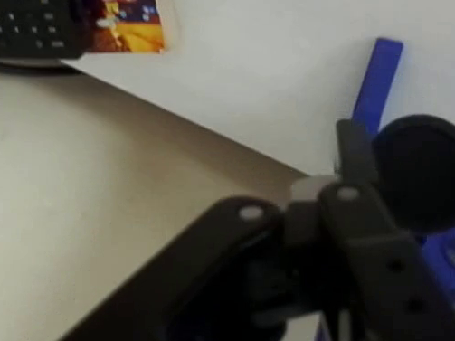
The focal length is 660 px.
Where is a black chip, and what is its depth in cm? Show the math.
Pixel: (426, 184)
Edges: (422, 115), (432, 234)
Apparent span = √((432 - 422)² + (234 - 115)²) = 119 px
True span ≈ 3.1 cm
Depth = focal length × true span / apparent span = 660 × 3.1 / 119 = 17.2 cm
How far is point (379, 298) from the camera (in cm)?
9.0
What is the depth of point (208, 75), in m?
0.396
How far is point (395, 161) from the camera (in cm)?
17.2
